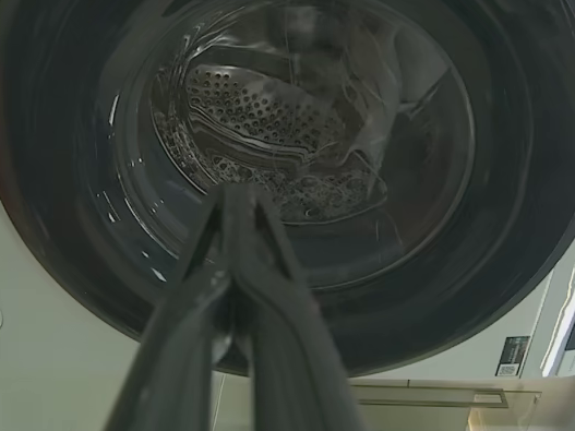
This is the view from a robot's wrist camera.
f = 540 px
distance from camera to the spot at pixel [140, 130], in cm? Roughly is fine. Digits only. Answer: 45
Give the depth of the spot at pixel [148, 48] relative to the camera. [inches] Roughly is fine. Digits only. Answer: 16
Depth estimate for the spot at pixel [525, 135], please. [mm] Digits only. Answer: 408
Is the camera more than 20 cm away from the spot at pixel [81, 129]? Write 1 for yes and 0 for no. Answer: 1
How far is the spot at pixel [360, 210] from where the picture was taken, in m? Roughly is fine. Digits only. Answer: 0.50
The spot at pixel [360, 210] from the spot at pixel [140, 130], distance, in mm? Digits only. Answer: 215
